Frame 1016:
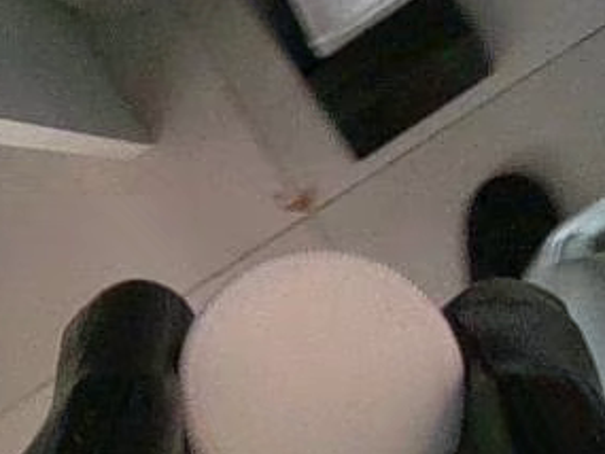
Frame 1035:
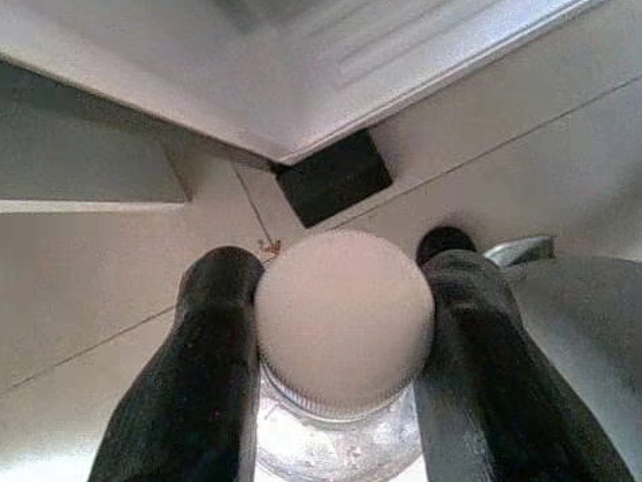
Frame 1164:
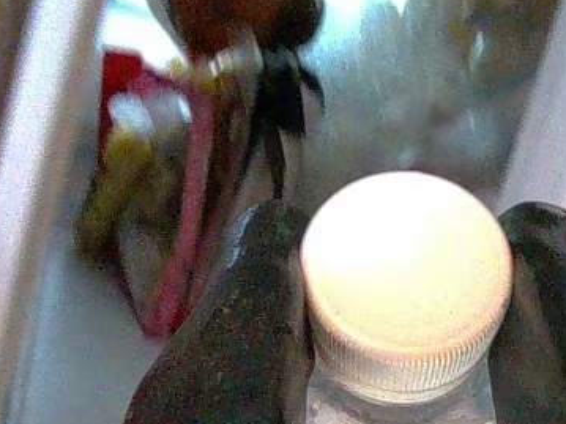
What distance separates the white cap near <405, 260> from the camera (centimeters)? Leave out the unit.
8.3
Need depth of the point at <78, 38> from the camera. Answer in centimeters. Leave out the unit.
16.0
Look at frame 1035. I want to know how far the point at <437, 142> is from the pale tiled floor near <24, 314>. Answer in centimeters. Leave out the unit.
57.3
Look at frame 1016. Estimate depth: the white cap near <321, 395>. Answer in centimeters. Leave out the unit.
8.1
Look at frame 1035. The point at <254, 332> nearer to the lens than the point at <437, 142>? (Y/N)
Y
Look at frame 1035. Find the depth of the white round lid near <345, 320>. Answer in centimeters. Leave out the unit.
8.2
